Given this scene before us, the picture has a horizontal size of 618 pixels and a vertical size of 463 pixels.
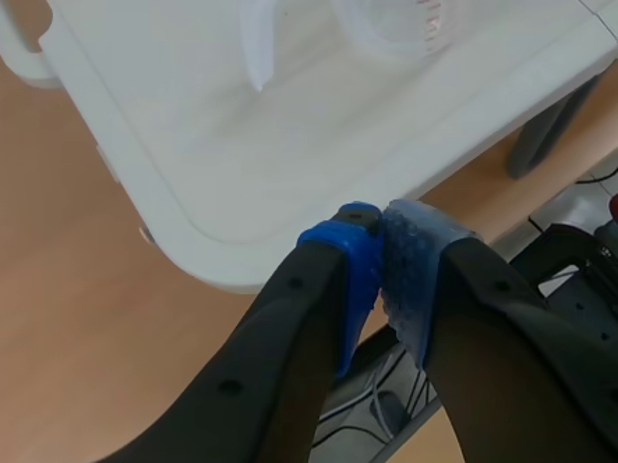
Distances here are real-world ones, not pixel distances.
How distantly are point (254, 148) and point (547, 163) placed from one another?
1.062ft

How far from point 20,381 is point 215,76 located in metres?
0.378

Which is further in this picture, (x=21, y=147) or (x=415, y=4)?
(x=21, y=147)

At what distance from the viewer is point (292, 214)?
291 mm

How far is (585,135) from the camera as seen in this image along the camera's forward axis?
0.503 meters

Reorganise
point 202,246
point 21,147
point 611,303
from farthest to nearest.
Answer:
1. point 21,147
2. point 611,303
3. point 202,246

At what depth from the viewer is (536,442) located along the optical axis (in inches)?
2.90

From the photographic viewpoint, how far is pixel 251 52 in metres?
0.284

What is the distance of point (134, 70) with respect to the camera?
322 mm

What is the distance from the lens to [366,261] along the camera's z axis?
0.389 feet

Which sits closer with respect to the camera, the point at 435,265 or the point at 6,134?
the point at 435,265

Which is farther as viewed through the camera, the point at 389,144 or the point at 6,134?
the point at 6,134

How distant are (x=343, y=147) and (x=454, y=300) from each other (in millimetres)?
207

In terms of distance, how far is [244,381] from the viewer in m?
0.071

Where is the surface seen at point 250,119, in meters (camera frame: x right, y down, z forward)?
(-0.033, -0.063, 0.308)

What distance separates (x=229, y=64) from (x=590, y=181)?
1131mm

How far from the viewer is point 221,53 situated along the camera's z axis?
32.0cm

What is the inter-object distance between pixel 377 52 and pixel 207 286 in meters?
0.298

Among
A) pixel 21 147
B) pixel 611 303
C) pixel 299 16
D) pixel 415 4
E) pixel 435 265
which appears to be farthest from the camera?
pixel 21 147

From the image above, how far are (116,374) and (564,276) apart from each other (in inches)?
16.61

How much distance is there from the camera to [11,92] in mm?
609

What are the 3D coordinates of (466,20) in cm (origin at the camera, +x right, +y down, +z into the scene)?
(9.0, -12.1, 30.5)

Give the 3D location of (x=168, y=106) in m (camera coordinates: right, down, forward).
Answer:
(-0.080, -0.071, 0.314)
